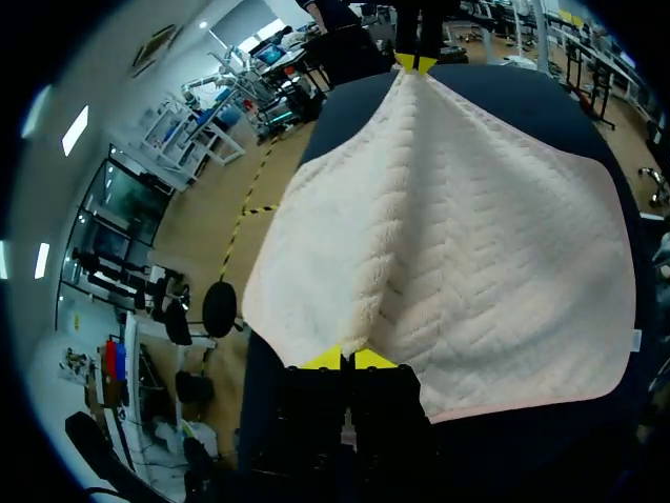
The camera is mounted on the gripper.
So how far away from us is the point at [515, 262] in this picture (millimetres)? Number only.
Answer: 155
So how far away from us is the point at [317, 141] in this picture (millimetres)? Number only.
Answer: 450
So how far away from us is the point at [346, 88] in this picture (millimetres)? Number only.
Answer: 516
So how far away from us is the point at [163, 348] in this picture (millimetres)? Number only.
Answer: 1903
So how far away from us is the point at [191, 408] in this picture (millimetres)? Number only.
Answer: 1311
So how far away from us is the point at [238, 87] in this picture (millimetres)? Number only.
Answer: 1811
